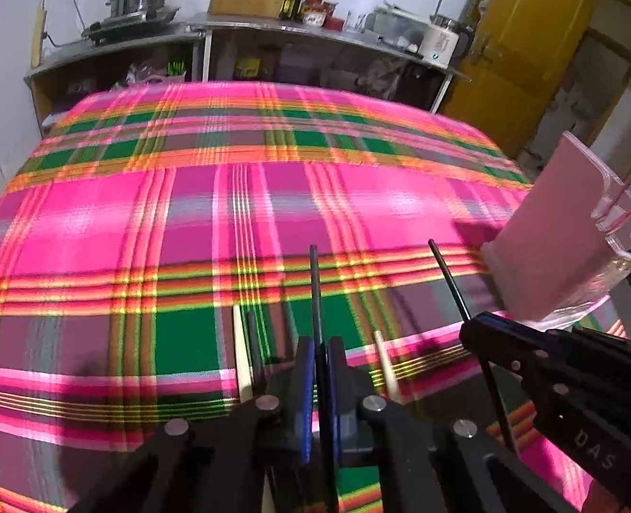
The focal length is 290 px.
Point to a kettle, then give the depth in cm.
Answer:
[440,39], 88.4 cm

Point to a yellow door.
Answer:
[526,41]

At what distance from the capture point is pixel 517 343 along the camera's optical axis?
11.2cm

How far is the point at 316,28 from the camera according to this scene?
0.932 meters

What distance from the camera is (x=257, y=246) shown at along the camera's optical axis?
190 millimetres

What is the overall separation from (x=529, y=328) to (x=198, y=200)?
232 millimetres

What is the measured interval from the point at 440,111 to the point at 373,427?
5.218 ft

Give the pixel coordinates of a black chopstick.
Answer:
[315,289]

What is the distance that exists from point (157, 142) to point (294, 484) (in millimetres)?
297

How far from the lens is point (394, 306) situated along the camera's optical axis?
0.183 meters

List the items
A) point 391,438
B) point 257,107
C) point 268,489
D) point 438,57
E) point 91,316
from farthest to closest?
point 438,57 > point 257,107 > point 91,316 > point 268,489 > point 391,438

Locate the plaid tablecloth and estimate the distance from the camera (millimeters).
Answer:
(135, 232), 174 millimeters

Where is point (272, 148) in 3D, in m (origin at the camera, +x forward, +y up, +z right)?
(0.267, 0.104, -0.042)

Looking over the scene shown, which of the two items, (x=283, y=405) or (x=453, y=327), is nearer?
(x=283, y=405)

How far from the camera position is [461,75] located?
3.309 feet

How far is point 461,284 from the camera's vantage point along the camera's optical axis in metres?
0.209

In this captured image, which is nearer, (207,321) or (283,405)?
(283,405)

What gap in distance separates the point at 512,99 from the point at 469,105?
1.184 ft

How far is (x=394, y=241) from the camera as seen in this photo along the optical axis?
0.722 ft

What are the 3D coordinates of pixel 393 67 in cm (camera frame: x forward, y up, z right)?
(126.3, 99.4, 39.7)

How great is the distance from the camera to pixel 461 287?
0.207 meters
